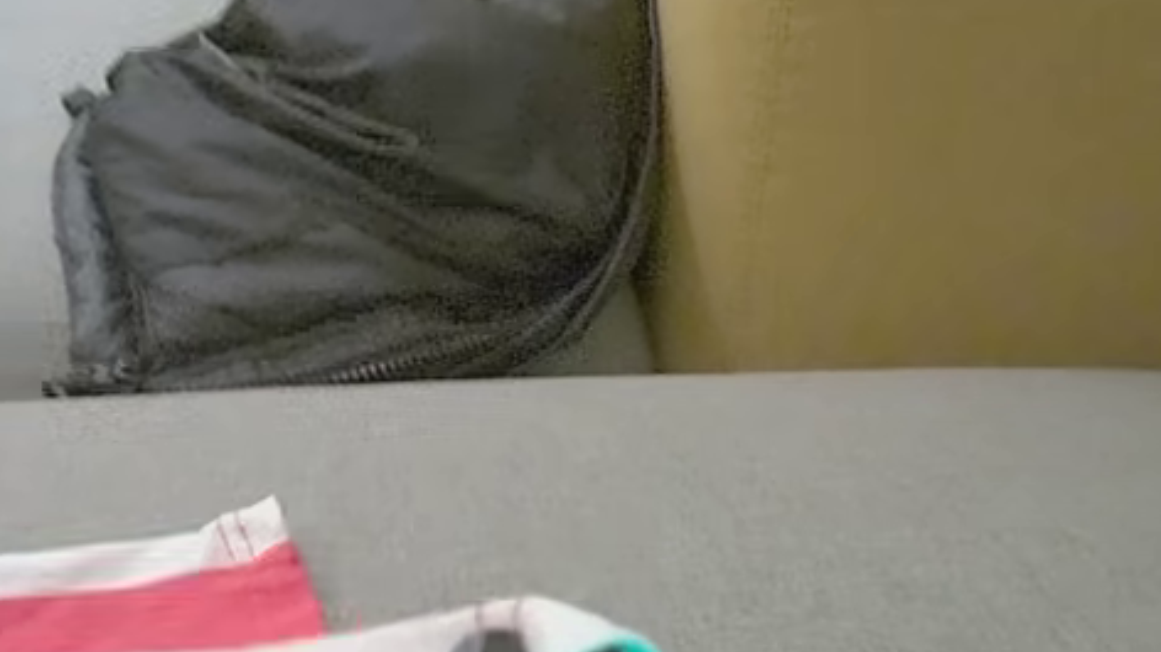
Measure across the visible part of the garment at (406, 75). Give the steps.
True span ≈ 26.9 cm
Edge pixels: (108, 89), (651, 65)
Span in the image = √((651 − 108)² + (89 − 65)²) = 544 px
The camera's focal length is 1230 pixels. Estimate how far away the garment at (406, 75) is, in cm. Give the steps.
Distance from the camera = focal length × true span / span in the image = 1230 × 26.9 / 544 = 60.8 cm
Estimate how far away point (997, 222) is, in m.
0.554
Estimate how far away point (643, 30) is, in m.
0.633
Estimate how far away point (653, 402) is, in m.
0.444
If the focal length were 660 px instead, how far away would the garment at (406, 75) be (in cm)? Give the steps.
Distance from the camera = focal length × true span / span in the image = 660 × 26.9 / 544 = 32.6 cm
